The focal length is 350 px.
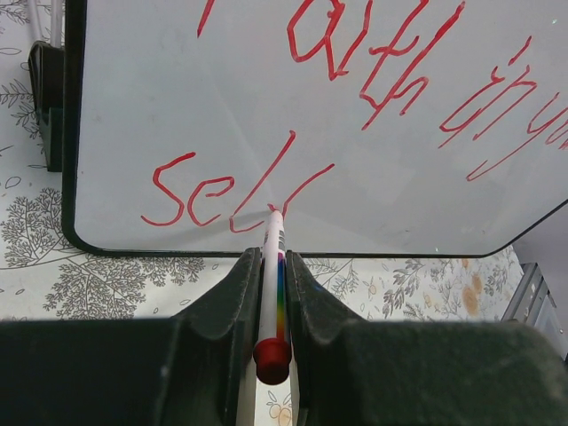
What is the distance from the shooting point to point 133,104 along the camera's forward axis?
5.27 inches

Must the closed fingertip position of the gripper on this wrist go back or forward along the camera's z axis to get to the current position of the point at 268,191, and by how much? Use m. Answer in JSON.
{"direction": "forward", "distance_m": 0.046}

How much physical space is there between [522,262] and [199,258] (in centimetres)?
68.7

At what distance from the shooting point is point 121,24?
11.3 cm

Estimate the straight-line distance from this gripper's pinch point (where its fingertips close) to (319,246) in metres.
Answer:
0.113

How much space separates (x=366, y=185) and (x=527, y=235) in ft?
1.965

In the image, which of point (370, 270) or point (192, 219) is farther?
point (370, 270)

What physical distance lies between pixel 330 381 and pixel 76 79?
0.128m

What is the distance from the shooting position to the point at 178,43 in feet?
0.402

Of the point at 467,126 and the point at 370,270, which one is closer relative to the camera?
the point at 467,126

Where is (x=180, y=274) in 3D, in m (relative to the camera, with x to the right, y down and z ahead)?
(-0.063, 0.038, 0.228)

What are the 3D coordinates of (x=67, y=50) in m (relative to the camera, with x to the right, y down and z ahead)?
(-0.069, -0.055, 0.113)

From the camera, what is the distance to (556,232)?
2.029 ft

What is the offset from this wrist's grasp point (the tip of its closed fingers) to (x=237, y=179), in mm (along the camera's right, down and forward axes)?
(-19, -37, 32)

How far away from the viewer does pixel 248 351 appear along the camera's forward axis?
3.18 inches

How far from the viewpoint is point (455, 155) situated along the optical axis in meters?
0.223

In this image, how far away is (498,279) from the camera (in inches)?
21.41

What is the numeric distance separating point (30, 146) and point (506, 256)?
0.674 metres

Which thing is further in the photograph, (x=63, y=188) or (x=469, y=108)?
(x=469, y=108)

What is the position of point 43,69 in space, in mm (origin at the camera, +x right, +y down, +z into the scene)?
(-122, -77, 180)

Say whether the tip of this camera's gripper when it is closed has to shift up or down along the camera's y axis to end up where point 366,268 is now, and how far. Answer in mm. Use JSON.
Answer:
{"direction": "down", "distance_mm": 34}

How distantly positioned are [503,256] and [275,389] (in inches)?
20.26

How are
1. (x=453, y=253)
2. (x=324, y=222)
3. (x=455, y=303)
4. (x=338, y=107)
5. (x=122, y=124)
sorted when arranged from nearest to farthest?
(x=122, y=124), (x=338, y=107), (x=324, y=222), (x=453, y=253), (x=455, y=303)

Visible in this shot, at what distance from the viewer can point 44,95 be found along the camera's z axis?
7.28 inches

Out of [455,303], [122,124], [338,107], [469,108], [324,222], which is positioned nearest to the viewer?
[122,124]

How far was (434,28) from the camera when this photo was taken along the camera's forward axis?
15.0 cm

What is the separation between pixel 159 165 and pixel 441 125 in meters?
0.156
